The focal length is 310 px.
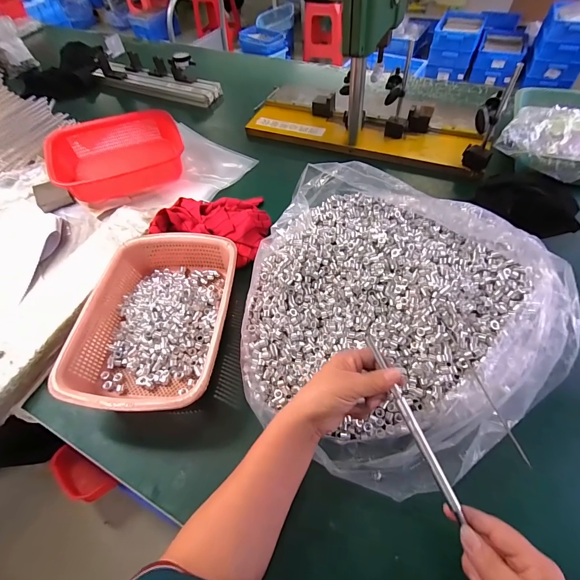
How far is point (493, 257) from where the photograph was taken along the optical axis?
49.1cm

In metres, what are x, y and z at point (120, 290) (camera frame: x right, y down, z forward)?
(-0.288, 0.000, 0.532)

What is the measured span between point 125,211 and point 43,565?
46.29 inches

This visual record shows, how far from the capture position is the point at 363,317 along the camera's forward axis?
0.49 meters

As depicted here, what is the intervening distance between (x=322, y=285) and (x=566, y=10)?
2512 millimetres

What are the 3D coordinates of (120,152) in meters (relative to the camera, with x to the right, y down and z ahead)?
(-0.422, -0.342, 0.779)

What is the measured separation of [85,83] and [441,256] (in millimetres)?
1250

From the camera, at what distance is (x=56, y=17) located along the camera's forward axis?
181.7 centimetres

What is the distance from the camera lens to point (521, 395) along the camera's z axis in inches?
14.69

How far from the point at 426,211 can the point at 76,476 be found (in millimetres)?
1185

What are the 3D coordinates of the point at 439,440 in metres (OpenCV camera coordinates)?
(0.185, 0.186, 0.388)

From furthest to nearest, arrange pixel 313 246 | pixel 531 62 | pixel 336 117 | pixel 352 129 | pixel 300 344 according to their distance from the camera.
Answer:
pixel 531 62 → pixel 336 117 → pixel 352 129 → pixel 313 246 → pixel 300 344

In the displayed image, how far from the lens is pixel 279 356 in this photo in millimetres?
459

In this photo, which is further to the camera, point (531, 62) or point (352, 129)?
point (531, 62)

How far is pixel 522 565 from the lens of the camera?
10.81 inches

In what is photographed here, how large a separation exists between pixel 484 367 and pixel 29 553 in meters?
1.48

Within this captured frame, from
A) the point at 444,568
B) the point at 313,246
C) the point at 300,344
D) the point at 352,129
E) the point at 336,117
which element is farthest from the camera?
the point at 336,117

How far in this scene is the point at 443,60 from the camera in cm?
213.4

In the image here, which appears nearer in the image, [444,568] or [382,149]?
[444,568]

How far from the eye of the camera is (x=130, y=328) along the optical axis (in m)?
0.50

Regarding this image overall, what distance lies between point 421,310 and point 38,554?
139.9 centimetres

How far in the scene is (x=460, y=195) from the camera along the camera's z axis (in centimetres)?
68.9

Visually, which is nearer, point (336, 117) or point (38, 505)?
point (336, 117)
